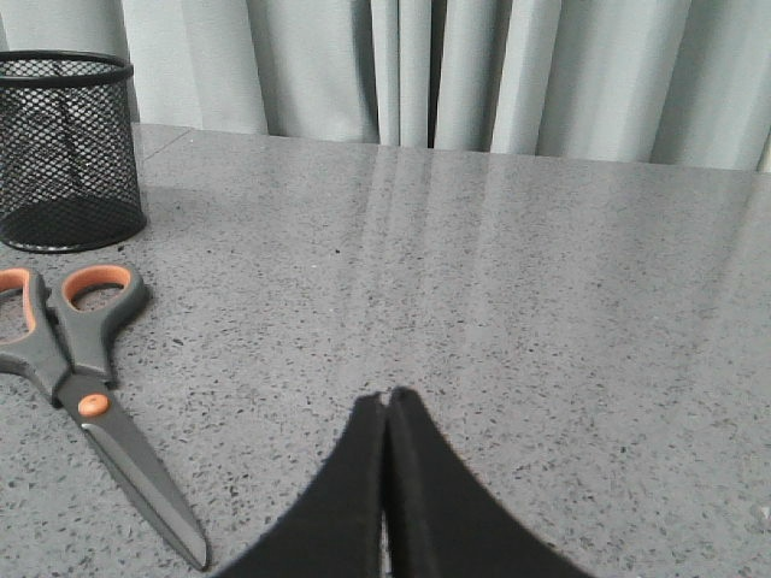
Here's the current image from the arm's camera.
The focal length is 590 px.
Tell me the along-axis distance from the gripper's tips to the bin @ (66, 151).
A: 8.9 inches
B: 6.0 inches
A
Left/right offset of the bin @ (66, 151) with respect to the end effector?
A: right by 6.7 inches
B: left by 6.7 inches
B
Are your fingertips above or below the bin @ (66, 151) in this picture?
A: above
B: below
B
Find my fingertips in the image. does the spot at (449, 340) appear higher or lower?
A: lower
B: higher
B
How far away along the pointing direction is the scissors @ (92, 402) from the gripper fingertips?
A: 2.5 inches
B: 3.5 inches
B
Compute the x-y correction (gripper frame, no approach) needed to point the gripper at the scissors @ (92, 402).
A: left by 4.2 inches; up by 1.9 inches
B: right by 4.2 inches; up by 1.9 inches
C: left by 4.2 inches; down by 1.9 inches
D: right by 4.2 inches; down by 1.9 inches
C
